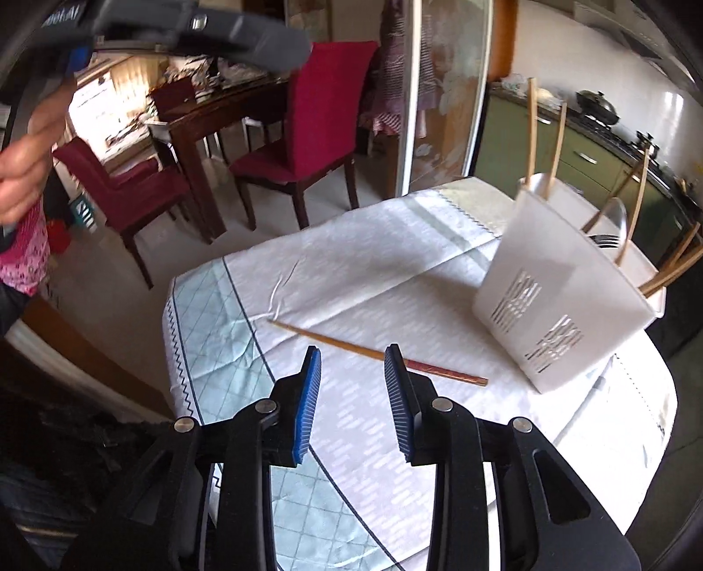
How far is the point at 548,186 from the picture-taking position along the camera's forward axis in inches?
6.73

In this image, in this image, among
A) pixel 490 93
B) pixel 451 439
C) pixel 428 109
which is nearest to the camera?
pixel 451 439

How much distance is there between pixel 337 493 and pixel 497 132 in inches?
70.24

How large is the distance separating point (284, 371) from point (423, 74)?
1133 millimetres

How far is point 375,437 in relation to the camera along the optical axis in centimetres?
20.1

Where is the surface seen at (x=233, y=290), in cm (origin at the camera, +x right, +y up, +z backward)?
(-13.8, 0.0, -30.2)

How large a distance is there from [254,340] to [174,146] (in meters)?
1.270

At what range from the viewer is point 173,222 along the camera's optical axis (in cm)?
166.7

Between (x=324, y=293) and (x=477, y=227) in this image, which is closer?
(x=324, y=293)

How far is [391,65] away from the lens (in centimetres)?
80.7

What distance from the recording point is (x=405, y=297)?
0.948 feet

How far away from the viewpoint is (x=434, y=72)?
2.496 feet

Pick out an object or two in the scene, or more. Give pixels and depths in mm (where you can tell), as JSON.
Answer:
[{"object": "white patterned tablecloth", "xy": [396, 272], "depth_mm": 311}, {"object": "thin wooden chopstick", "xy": [378, 352]}]

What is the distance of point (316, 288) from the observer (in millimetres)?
301

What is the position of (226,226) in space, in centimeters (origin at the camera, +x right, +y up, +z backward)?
(-77.7, 40.0, -155.6)

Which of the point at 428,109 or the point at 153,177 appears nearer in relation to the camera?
the point at 428,109

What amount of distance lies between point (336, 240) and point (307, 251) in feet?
0.135

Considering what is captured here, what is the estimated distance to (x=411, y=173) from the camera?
0.959 m
